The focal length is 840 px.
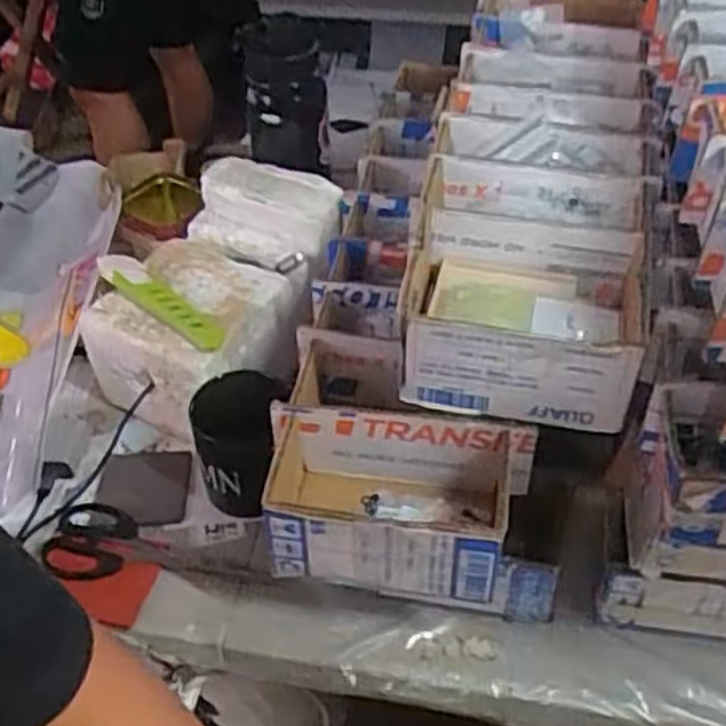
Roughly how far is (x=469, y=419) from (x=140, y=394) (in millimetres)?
330

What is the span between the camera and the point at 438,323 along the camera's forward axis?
534 millimetres

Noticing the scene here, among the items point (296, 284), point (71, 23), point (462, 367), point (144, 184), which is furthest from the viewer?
point (71, 23)

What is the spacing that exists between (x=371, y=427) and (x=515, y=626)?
0.192 meters

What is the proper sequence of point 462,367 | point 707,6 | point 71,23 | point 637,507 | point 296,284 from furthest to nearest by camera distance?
point 71,23 → point 296,284 → point 707,6 → point 637,507 → point 462,367

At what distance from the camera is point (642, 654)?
622 mm

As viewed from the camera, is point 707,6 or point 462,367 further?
point 707,6

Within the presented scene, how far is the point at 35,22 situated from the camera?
249.7 centimetres

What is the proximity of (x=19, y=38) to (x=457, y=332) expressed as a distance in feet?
8.302

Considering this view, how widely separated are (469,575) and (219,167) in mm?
534

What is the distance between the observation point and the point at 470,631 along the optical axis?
627mm

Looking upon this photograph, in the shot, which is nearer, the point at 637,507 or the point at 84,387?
the point at 637,507

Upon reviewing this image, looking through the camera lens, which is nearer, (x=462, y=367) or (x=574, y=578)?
(x=462, y=367)

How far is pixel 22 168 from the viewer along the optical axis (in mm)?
1086

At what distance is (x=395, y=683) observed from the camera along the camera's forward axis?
0.612 metres

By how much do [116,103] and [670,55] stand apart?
1746 mm

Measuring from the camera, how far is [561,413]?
22.18 inches

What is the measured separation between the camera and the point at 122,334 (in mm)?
720

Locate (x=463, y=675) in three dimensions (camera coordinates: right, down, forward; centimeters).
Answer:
(7.3, 22.6, 60.8)

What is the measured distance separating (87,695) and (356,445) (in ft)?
1.026

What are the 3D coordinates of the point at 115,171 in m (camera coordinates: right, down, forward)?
(-0.311, -0.241, 1.061)

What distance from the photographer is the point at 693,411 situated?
50.2 cm

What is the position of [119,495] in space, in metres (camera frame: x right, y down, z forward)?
(-0.211, 0.115, 0.729)
